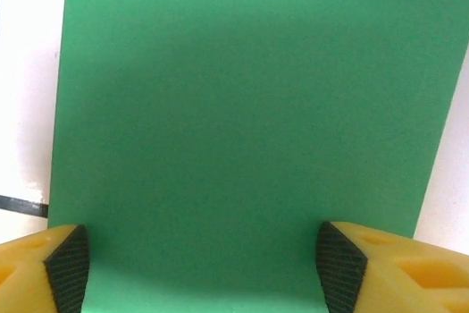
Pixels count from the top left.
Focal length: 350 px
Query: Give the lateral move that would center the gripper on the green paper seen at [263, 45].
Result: Right: 0.6 inches
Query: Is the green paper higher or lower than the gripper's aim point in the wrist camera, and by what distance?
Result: Up: 1.9 inches
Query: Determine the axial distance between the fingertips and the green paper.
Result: 0.6 inches
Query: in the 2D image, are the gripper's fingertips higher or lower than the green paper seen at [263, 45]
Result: Lower
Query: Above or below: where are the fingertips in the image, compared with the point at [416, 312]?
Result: Above
